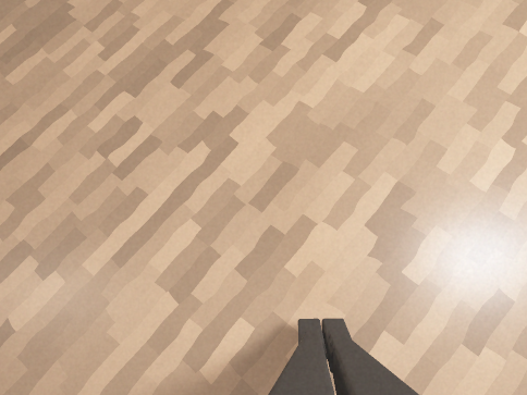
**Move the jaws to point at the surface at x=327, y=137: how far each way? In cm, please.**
1 cm to the right; 9 cm up

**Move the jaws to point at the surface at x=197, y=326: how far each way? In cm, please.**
6 cm to the left; 1 cm down

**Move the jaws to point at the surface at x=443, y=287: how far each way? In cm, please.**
6 cm to the right; 1 cm up

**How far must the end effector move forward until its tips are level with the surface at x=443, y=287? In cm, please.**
Roughly 1 cm

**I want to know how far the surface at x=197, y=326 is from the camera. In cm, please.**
Roughly 13 cm

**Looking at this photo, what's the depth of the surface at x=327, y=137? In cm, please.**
Roughly 15 cm

